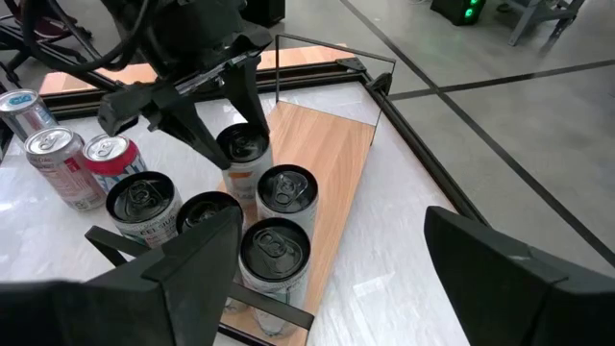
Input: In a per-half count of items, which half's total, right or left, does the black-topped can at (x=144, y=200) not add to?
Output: right
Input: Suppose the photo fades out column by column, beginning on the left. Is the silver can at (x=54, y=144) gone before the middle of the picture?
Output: yes
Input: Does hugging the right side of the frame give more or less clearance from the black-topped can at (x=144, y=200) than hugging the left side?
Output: more
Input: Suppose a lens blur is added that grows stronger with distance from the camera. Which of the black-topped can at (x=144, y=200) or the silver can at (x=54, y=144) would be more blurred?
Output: the silver can
